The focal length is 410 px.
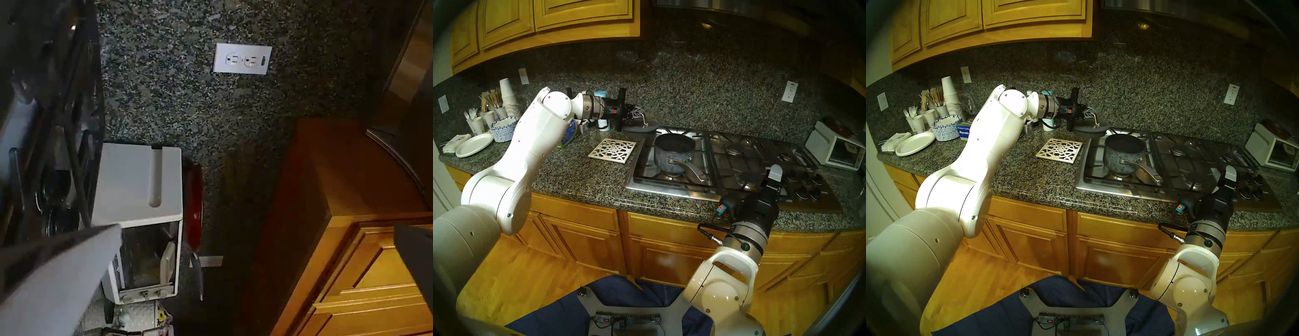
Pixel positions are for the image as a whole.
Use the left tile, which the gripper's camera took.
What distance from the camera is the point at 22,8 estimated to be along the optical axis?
32.9 cm

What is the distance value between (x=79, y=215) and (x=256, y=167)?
0.534 meters

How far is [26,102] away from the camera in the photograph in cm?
36.2

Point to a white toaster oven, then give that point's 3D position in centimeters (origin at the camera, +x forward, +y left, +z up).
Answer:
[140,219], at (80.1, 15.0, -10.1)

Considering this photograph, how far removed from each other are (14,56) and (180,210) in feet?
1.799

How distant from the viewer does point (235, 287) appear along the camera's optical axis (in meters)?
1.529

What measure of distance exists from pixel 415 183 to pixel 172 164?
531 millimetres

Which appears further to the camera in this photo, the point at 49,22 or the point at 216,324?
the point at 216,324

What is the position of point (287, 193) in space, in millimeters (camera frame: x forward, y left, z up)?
(1000, -174, -66)

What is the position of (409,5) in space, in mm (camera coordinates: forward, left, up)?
(693, -364, 304)

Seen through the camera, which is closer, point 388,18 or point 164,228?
point 388,18

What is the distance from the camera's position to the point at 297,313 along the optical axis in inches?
42.97

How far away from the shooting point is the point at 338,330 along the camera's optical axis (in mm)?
1180

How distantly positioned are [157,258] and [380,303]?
0.609 metres

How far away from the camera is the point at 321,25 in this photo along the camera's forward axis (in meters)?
0.742

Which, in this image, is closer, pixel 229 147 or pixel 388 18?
pixel 388 18

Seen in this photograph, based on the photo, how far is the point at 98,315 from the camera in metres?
1.060

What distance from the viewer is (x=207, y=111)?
0.889m
